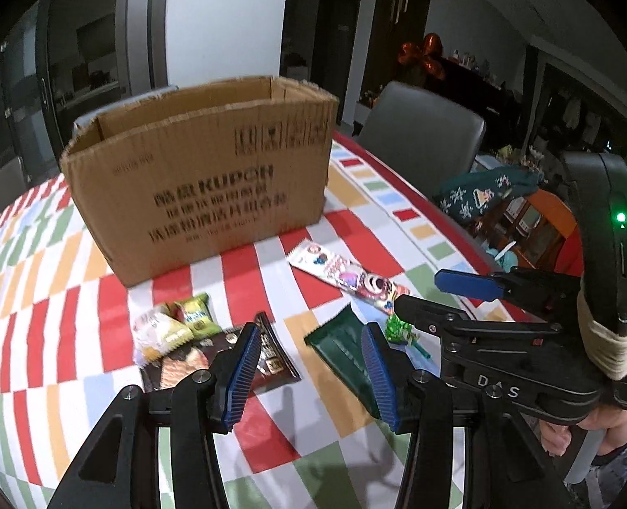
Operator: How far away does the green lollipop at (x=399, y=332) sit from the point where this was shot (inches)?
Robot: Somewhere near 7.7 in.
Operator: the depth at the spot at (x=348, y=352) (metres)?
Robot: Roughly 0.187 m.
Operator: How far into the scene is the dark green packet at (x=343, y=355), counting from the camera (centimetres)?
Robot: The camera is 18.6 cm from the dark green packet at (x=343, y=355).
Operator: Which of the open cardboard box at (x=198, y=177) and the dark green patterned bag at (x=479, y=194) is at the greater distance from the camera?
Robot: The dark green patterned bag is deeper.
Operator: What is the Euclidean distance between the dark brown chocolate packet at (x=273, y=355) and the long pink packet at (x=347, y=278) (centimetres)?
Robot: 10.1 cm
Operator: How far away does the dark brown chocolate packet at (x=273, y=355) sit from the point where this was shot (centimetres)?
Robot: About 17.5 cm from the camera.
